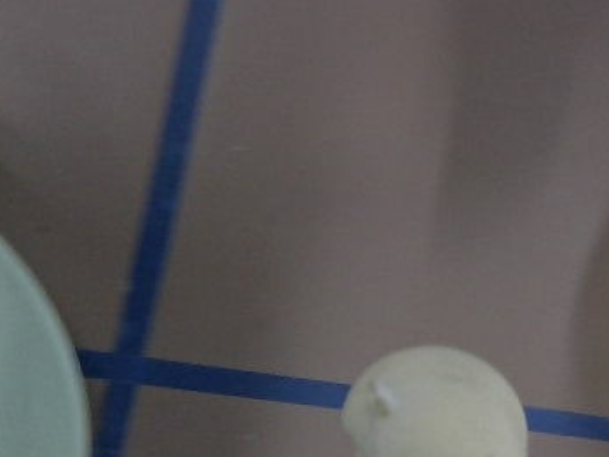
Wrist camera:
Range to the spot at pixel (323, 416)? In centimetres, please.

30 centimetres

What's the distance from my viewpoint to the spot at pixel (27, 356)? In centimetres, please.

26 centimetres

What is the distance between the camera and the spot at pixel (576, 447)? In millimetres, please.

315 millimetres

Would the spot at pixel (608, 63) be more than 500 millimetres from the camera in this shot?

no

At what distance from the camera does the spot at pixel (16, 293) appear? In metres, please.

0.26 metres

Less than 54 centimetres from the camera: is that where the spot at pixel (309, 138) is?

yes

